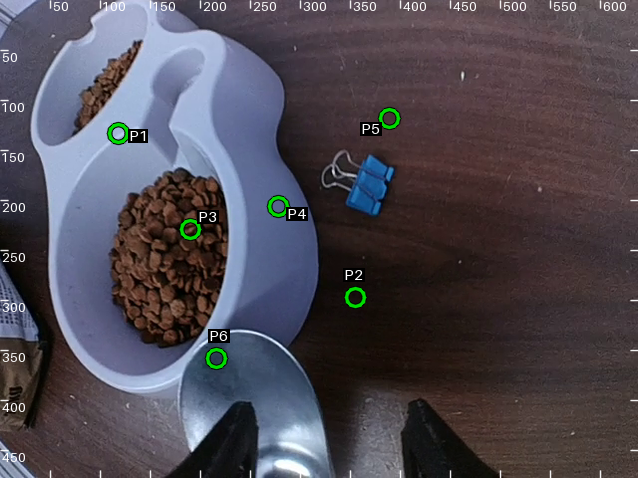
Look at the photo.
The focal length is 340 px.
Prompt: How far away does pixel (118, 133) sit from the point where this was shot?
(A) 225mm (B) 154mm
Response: (B) 154mm

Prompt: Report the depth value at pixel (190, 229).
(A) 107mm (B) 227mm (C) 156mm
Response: (C) 156mm

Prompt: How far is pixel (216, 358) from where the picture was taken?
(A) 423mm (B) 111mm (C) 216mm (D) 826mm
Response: (B) 111mm

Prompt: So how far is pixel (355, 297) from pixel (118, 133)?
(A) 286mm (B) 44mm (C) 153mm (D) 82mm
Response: (C) 153mm

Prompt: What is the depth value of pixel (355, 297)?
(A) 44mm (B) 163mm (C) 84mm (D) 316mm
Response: (B) 163mm

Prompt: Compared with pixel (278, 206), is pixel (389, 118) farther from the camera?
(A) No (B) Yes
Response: (B) Yes

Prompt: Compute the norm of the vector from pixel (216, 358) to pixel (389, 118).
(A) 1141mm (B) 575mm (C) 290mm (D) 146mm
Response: (D) 146mm

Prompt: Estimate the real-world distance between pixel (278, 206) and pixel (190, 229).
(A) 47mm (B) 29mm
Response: (A) 47mm

